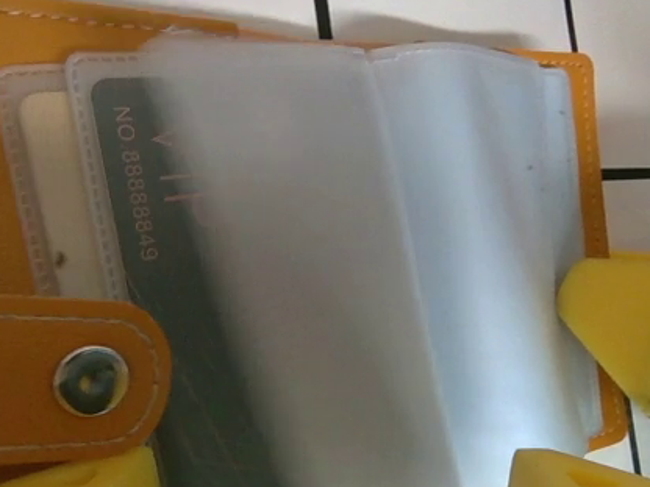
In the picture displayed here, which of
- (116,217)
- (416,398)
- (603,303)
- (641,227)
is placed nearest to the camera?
(116,217)

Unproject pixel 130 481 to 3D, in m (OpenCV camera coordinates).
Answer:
(-0.026, 0.032, 0.083)

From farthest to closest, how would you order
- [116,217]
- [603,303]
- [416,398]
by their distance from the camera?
1. [603,303]
2. [416,398]
3. [116,217]

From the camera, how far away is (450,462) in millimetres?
125

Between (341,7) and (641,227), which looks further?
(641,227)

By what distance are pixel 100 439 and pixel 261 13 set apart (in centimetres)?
8.7

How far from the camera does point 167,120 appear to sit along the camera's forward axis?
0.333ft

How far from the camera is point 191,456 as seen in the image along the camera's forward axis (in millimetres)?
97

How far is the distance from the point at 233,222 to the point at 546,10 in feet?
0.443

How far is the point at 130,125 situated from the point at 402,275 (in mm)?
57

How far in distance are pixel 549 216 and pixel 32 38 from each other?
122mm

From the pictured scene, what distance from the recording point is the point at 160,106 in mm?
101

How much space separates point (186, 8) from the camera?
0.383 feet

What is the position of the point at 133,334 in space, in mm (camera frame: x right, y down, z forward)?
(-26, 12, 83)

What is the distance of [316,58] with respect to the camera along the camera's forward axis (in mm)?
118

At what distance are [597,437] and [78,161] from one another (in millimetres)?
155

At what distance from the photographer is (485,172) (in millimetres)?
137

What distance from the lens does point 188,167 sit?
0.335ft

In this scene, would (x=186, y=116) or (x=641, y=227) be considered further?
(x=641, y=227)

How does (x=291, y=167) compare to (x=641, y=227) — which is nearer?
(x=291, y=167)

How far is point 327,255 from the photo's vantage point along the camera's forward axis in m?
0.113

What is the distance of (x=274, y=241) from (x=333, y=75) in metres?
0.035

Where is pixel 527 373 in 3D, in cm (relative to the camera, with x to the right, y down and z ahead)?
(4.7, 3.0, 14.2)
